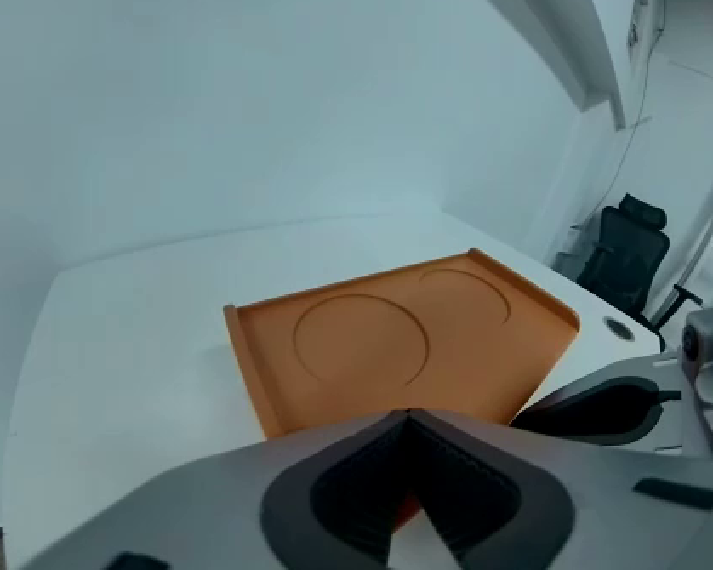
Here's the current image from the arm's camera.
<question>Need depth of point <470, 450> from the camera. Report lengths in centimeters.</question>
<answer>~6.5 centimeters</answer>
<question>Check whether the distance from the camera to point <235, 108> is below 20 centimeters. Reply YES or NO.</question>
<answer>NO</answer>
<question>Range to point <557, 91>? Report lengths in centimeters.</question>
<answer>~69.0 centimeters</answer>
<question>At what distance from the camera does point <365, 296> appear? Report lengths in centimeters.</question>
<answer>~19.0 centimeters</answer>
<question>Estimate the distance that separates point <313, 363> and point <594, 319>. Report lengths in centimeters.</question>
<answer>~45.7 centimeters</answer>
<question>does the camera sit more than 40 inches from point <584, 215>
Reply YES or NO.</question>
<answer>YES</answer>
